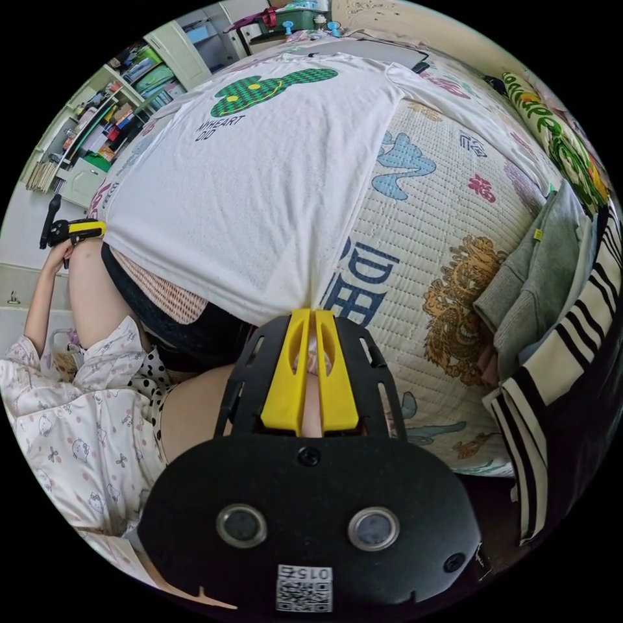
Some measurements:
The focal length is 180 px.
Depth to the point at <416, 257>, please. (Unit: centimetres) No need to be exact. about 19 cm
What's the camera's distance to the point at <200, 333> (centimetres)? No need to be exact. about 24 cm
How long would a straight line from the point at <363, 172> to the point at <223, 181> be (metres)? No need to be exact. about 0.20 m
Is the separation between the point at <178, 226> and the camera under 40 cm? yes
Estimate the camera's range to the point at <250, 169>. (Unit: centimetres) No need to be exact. about 21 cm
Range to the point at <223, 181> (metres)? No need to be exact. about 0.21 m
